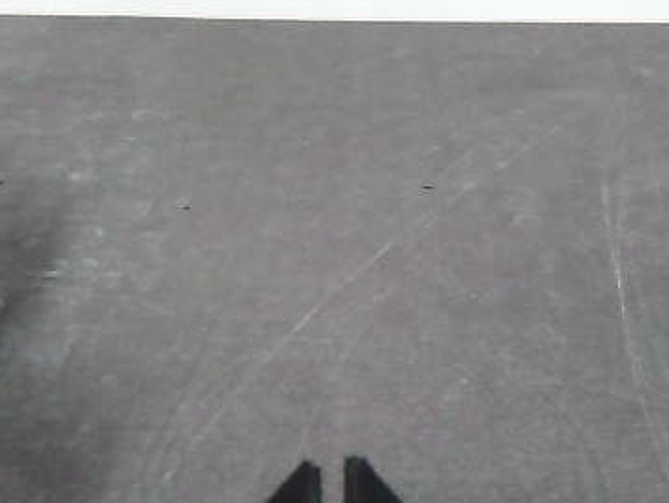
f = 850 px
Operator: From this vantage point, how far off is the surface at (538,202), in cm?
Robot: Around 44.0 cm.
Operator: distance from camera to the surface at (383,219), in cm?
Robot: 42.1 cm.
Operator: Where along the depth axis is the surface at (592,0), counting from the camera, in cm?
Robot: The depth is 68.4 cm.
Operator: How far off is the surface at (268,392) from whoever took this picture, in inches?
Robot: 12.2 in or so.
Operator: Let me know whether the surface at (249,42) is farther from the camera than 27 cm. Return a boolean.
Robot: true
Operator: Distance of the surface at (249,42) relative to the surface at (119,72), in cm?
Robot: Roughly 10.6 cm.
